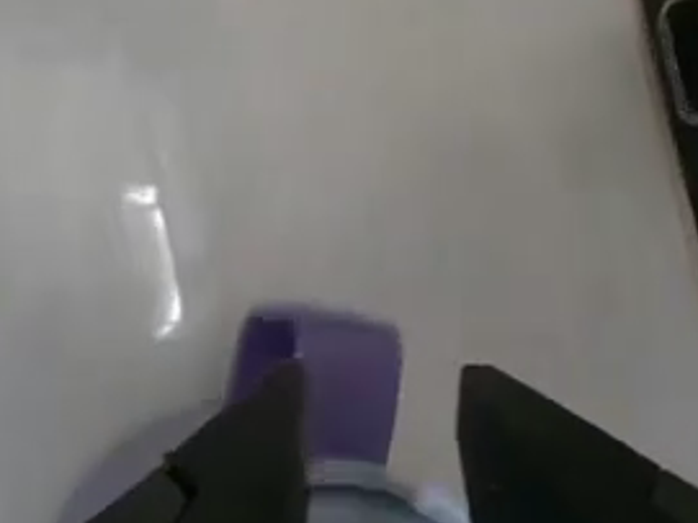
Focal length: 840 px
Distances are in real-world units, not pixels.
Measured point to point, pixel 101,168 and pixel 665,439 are 23.1 centimetres apart.
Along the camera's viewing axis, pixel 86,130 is 26.2 centimetres out.
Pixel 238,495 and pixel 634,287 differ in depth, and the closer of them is pixel 238,495.
